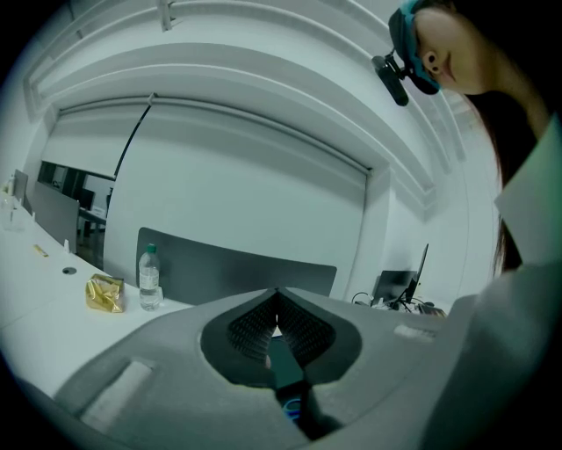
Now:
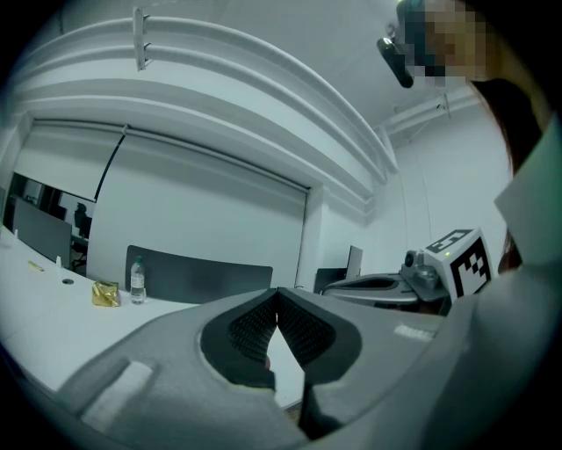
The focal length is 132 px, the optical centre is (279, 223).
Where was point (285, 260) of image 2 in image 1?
[341, 257]
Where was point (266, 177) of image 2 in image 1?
[321, 150]
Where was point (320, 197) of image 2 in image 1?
[387, 181]
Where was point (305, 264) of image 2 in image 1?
[362, 264]
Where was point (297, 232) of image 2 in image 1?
[355, 223]
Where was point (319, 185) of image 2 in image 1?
[383, 165]
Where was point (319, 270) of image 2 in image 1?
[383, 272]
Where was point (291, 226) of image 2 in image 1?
[349, 215]
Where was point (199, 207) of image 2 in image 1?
[239, 183]
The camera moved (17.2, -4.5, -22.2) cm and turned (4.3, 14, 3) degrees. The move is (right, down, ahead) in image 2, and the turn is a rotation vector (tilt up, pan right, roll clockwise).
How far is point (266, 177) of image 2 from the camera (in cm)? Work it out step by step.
Same point in image 1: (321, 150)
Lens distortion: too large to triangulate
Depth ≈ 117.0 cm
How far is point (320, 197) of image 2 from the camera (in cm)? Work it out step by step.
Same point in image 1: (387, 181)
Lens distortion: too large to triangulate
Depth ≈ 125.6 cm
